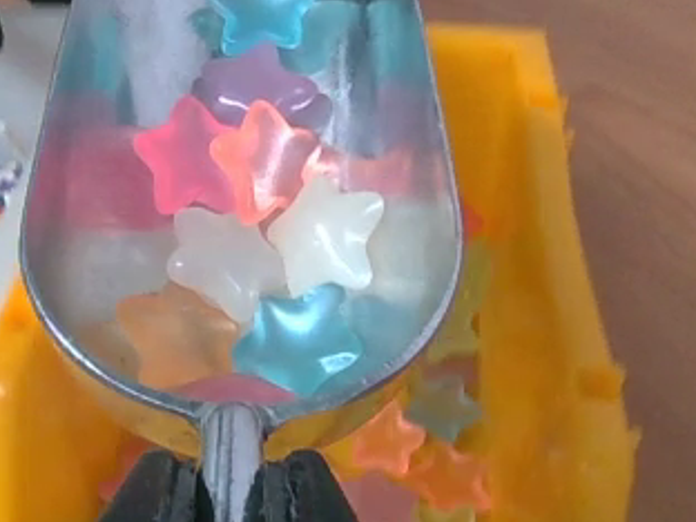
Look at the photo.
[INFO] estimated depth of the silver scoop at (235,175) (inches): 5.1
[INFO] the spot at (74,27) or the spot at (108,378) farther away: spot at (74,27)
[INFO] the spot at (333,291) depth estimate (inches): 4.7
[INFO] the spot at (199,210) depth value (inches): 4.9
